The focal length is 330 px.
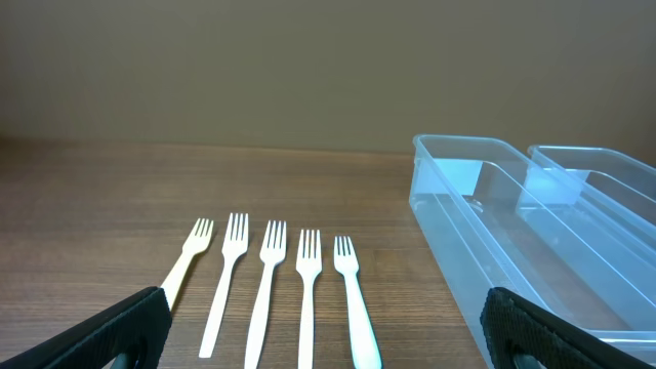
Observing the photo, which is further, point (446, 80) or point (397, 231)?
point (446, 80)

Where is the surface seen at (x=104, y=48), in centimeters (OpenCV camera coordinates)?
(-36.4, -22.2, 53.4)

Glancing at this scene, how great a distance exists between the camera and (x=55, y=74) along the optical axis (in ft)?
1.81

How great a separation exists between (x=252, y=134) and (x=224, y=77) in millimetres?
111

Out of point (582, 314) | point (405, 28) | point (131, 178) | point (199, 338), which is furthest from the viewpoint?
point (405, 28)

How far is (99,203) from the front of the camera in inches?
17.04

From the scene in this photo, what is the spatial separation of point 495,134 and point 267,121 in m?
0.43

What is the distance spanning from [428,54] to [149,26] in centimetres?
45.4

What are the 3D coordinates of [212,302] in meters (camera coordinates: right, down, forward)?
(-0.107, 0.108, 0.305)

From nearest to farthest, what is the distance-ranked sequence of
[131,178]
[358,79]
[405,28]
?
[131,178] < [405,28] < [358,79]

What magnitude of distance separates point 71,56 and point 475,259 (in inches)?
26.10

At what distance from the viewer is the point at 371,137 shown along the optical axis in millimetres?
629

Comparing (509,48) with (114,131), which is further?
(114,131)

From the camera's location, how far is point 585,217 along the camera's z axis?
0.36 meters

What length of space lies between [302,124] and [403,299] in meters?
0.38

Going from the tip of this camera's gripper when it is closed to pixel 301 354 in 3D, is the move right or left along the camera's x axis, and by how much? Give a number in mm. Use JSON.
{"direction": "left", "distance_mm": 21}

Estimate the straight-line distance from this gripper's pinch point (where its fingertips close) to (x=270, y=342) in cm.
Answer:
21.0

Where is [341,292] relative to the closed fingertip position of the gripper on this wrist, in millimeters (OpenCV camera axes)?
(14, 72, 234)

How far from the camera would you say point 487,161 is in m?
0.47

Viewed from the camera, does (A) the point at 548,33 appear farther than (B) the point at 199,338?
Yes

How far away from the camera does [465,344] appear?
287mm

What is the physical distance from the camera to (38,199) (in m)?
0.43

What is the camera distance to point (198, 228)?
40.0 cm

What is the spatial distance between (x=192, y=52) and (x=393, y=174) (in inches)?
15.32

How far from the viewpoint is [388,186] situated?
53.0 centimetres

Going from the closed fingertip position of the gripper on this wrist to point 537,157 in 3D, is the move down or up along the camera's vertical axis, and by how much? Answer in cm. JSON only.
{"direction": "up", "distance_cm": 7.0}

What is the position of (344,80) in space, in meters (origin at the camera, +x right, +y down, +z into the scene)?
(0.028, -0.181, 0.573)
